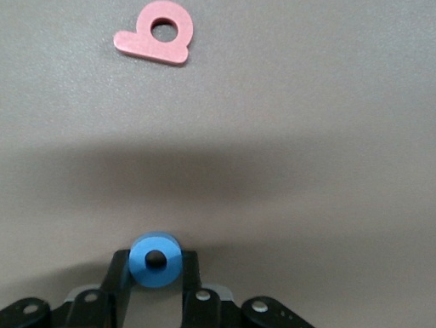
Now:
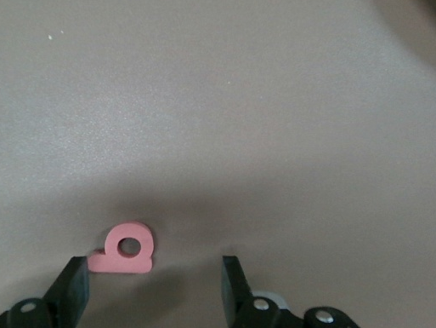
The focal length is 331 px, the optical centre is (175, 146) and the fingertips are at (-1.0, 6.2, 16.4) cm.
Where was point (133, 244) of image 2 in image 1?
[169, 32]
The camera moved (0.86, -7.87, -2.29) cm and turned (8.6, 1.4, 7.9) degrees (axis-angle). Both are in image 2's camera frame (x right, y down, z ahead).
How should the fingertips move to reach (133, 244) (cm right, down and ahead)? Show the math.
Same point in image 1: (169, 32)
Lens distortion: small
Corrected for the turn = (169, 32) rotated by (-8.6, -1.4, -7.9) degrees = (150, 87)
Disparity in y = 87 − 244 = -157 px
Pixels from centre = 87 − 146 = -59 px
Depth = (focal length × move down − pixels from centre × move ahead) ÷ disparity = (331 × (-7.87) − (-59) × (-2.29)) ÷ (-157) = (-2604.97 − 135.11) ÷ (-157) = -2740.08 ÷ (-157) = 17.5 cm
Right of the camera = (x − centre x) × depth ÷ focal length = (133 − 175) × 17.5 ÷ 331 = -2.2 cm
Down from the camera = (y − centre y) × depth ÷ focal length = (244 − 146) × 17.5 ÷ 331 = 5.2 cm
From the fingertips = (right, down, depth) − fingertips = (-2.2, 5.2, 17.5) − (-1.0, 6.2, 16.4) = (-1.2, -1.0, 1.1) cm
If I closed now, would that point be between the fingertips? maybe
